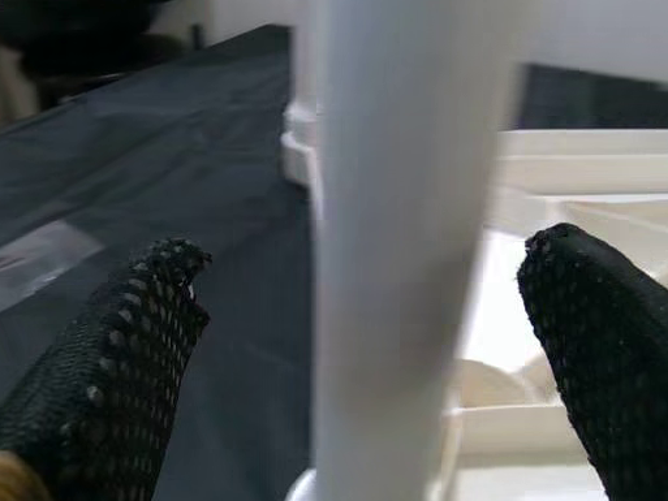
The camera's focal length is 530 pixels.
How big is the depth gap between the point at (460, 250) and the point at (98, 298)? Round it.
3 centimetres.
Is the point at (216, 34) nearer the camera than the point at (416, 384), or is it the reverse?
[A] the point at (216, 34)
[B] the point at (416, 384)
[B] the point at (416, 384)
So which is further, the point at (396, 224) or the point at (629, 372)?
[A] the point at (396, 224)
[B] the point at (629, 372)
[A] the point at (396, 224)
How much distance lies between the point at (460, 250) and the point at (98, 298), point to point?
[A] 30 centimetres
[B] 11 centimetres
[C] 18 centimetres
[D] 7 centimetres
[D] 7 centimetres
